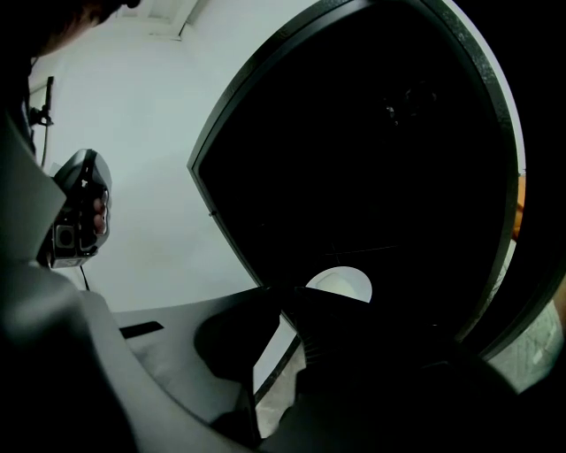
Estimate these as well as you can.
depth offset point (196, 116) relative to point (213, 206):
11 inches
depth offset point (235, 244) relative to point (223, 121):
5 inches
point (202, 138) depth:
6 inches
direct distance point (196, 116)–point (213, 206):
27 inches
